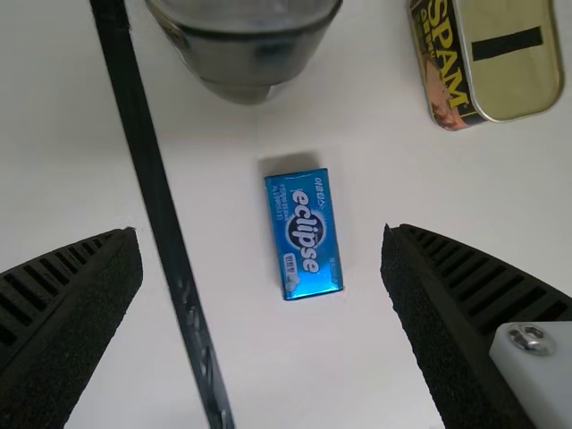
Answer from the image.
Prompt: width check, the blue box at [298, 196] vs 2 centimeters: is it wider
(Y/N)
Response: Y

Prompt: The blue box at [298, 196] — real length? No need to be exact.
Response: Roughly 7 centimeters

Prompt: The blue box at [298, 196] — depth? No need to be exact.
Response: Roughly 21 centimeters

